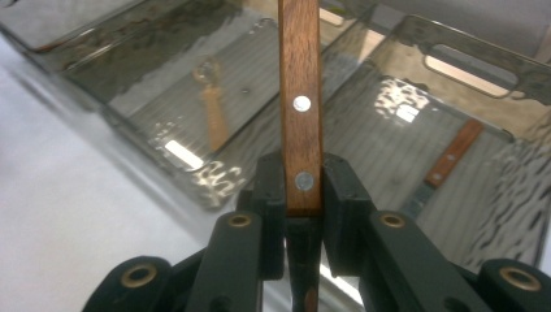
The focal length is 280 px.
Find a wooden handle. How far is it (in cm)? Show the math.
Position in the image: (295, 33)
Edges: (281, 108), (320, 107)
Apparent size = √((320 - 281)² + (108 - 107)²) = 39 px
Actual size ≈ 1.1 cm
Depth = focal length · actual size / apparent size = 280 · 1.1 / 39 = 7.9 cm
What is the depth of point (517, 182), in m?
0.22
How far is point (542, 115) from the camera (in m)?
0.26
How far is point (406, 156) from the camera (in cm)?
27.6
